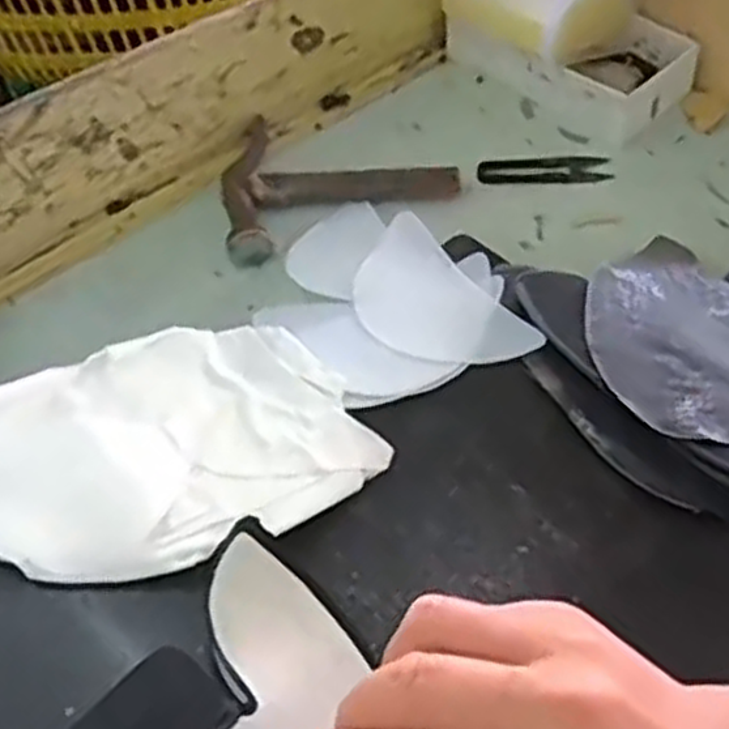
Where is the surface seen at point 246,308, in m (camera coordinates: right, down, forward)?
(-0.077, -0.037, 0.641)

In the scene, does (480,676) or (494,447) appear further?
(494,447)

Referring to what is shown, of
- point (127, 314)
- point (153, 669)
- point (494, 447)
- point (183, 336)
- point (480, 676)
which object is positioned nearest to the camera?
point (480, 676)

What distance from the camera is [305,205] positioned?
0.680 m

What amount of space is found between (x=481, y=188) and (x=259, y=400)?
257mm

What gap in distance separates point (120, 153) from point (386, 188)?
18.4 cm

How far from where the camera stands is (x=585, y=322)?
52.7 cm

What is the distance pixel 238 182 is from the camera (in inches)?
27.08

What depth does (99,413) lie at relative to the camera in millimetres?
540

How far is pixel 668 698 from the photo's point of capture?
0.828 feet

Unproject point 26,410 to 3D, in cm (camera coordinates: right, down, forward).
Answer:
(-17.9, 2.4, 53.5)

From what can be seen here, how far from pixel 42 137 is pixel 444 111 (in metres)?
0.300

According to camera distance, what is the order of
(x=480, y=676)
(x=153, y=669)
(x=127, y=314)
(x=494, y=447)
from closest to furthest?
1. (x=480, y=676)
2. (x=153, y=669)
3. (x=494, y=447)
4. (x=127, y=314)

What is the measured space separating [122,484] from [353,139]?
356mm

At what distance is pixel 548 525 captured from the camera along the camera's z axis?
0.483 meters

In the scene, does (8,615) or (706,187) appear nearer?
(8,615)

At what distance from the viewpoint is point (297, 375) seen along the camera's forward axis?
1.806ft

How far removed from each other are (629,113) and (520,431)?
0.313 metres

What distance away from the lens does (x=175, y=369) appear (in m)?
0.563

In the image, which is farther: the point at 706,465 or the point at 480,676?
the point at 706,465

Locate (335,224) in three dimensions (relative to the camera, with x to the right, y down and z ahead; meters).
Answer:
(-0.019, -0.096, 0.653)

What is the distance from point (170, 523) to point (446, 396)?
16.0cm

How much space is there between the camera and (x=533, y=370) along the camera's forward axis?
537mm
